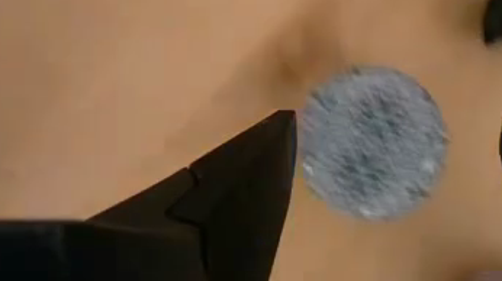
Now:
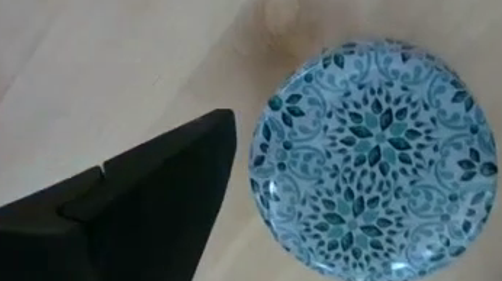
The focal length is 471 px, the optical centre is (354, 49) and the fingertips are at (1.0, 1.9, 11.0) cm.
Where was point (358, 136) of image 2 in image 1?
[368, 117]
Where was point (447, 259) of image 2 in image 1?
[418, 200]
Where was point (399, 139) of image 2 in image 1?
[391, 120]
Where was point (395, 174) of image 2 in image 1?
[389, 141]
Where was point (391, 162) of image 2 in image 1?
[386, 134]
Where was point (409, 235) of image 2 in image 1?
[396, 181]
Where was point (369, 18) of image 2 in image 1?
[350, 52]
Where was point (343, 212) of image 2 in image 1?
[355, 164]
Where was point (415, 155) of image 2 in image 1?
[400, 129]
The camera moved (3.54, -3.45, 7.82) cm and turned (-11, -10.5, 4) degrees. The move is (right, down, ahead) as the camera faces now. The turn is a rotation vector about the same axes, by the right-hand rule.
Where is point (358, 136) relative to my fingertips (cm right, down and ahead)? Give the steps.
In image 1: (368, 117)
Lens distortion: small
Corrected for the turn = (368, 117) rotated by (11, 10.5, -4) degrees = (457, 22)
Parallax in y = 22 - 136 = -114 px
Pixels from centre = 22 - 49 = -27 px
Depth = (focal length * move down - pixels from centre * move ahead) / parallax = (471 * (-3.45) - (-27) * 7.82) / (-114) = (-1624.95 - (-211.14)) / (-114) = -1413.81 / (-114) = 12.4 cm
Right of the camera = (x - centre x) * depth / focal length = (358 - 354) * 12.4 / 471 = 0.1 cm
Down from the camera = (y - centre y) * depth / focal length = (136 - 49) * 12.4 / 471 = 2.3 cm
Offset = (right, down, depth) - fingertips = (0.1, 2.3, 12.4) - (1.0, 1.9, 11.0) = (-0.9, 0.4, 1.4) cm
Between the fingers? maybe
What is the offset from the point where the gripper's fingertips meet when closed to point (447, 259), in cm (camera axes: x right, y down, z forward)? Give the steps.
In image 1: (418, 200)
Lens distortion: small
Corrected for the turn = (418, 200) rotated by (11, 10.5, -4) degrees = (512, 101)
Parallax in y = 101 - 259 = -158 px
Pixels from centre = 101 - 49 = 52 px
Depth = (focal length * move down - pixels from centre * move ahead) / parallax = (471 * (-3.45) - 52 * 7.82) / (-158) = (-1624.95 - 406.64) / (-158) = -2031.59 / (-158) = 12.9 cm
Right of the camera = (x - centre x) * depth / focal length = (447 - 354) * 12.9 / 471 = 2.5 cm
Down from the camera = (y - centre y) * depth / focal length = (259 - 49) * 12.9 / 471 = 5.8 cm
Offset = (right, down, depth) - fingertips = (2.5, 5.8, 12.9) - (1.0, 1.9, 11.0) = (1.5, 3.9, 1.9) cm
Between the fingers? no
